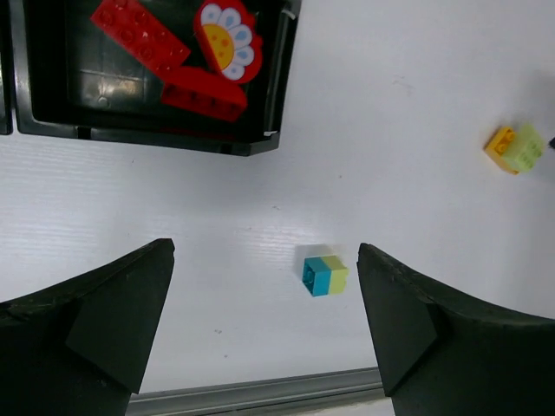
1. If a cloth is pulled across the picture starting from the left edge, which gets covered first: the lime-and-teal brick at column 324, row 273 or the red lego at column 124, row 19?
The red lego
2. If some code reports x(the red lego at column 124, row 19) > x(the lime-and-teal brick at column 324, row 273) for this photo, which way across the image, left or right, does its x-axis run?
Left
